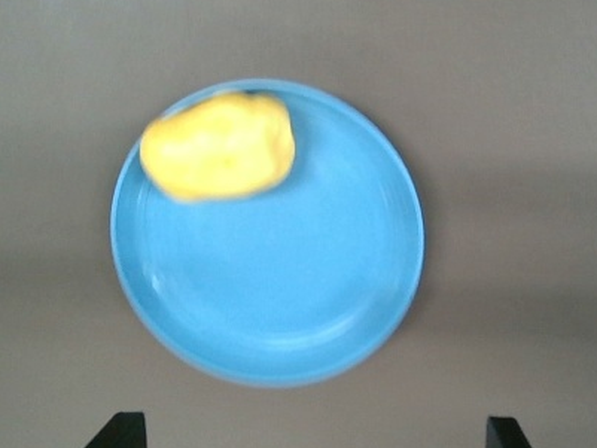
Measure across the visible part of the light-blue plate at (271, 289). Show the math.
Real span ≈ 19.9 cm
Edge pixels: (112, 232), (422, 232)
Span in pixels = 422 − 112 = 310 px
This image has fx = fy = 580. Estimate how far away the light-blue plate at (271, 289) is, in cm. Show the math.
Distance from the camera = focal length × real span / span in pixels = 580 × 19.9 / 310 = 37.2 cm
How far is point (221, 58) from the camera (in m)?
0.362
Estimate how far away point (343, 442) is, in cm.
42.2
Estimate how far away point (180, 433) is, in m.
0.425
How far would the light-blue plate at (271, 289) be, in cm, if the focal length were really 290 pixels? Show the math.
Distance from the camera = focal length × real span / span in pixels = 290 × 19.9 / 310 = 18.6 cm
